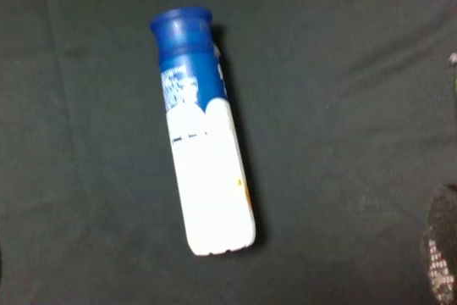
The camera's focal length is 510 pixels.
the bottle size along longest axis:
17.7 centimetres
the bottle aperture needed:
4.9 centimetres
